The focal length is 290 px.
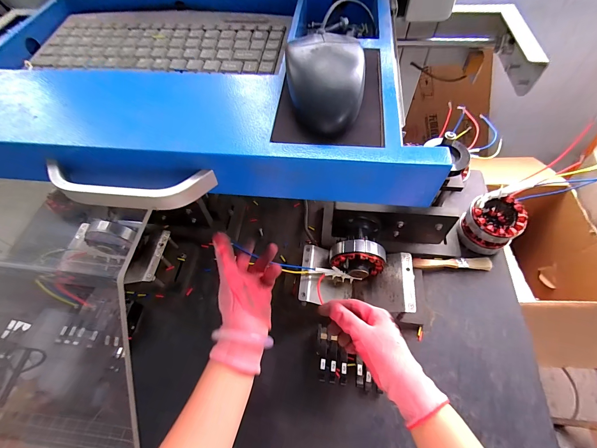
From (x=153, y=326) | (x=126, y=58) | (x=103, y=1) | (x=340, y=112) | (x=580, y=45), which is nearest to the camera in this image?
(x=340, y=112)

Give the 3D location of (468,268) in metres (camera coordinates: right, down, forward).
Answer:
(0.310, 0.081, 0.531)

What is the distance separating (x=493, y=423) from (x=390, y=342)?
0.843 feet

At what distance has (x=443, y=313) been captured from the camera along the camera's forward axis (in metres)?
0.497

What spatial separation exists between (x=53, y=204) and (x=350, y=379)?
686mm

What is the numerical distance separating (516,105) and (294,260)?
46.91 inches

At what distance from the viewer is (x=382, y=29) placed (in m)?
0.286

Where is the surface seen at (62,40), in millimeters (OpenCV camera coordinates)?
(-279, -216, 335)

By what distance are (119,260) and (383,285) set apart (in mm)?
504

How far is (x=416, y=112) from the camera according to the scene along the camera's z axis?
4.112ft

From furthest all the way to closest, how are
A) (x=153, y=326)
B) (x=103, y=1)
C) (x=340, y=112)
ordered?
(x=153, y=326) → (x=103, y=1) → (x=340, y=112)

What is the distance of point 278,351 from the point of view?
0.479 meters

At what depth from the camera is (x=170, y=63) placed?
30.4 centimetres

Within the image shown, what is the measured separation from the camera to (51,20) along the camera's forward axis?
34.8 centimetres

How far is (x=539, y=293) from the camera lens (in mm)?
1076

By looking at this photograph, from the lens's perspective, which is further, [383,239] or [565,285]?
[565,285]

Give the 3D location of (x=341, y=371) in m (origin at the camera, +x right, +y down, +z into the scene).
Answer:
(0.062, 0.219, 0.426)

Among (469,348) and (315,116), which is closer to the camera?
(315,116)

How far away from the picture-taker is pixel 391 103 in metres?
0.227

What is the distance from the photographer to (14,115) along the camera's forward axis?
234 millimetres

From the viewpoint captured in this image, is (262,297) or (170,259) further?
(170,259)

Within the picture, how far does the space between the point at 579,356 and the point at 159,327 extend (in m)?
1.100

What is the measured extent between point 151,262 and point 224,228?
152 mm
